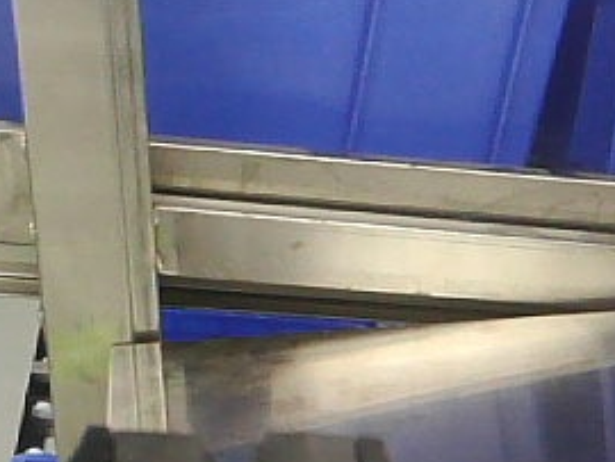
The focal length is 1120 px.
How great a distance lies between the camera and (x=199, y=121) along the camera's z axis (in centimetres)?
72.5

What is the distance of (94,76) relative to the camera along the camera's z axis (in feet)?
1.894

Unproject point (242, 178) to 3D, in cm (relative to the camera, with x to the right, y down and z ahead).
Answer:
(-3.8, -3.0, 65.0)

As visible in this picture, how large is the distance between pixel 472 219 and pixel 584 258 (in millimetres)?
66

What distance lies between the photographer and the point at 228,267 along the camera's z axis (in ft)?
2.034

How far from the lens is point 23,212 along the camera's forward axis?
2.081ft

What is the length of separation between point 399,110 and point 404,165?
0.302 ft

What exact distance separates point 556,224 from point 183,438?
1.960ft

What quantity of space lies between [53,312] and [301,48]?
0.241 metres

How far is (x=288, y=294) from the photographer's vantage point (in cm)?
63.9

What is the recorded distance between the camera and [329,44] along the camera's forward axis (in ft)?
2.379

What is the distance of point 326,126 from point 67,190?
20.9 cm

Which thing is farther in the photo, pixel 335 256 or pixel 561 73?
pixel 561 73

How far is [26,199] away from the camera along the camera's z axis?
634mm

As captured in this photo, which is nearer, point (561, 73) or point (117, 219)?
point (117, 219)

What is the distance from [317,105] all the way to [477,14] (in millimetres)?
115

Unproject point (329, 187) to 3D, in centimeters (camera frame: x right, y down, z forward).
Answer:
(1.2, -2.5, 65.7)

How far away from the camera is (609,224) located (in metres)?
0.693

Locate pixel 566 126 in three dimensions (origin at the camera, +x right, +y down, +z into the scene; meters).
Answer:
(0.179, -0.073, 0.816)

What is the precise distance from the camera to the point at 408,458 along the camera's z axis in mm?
474
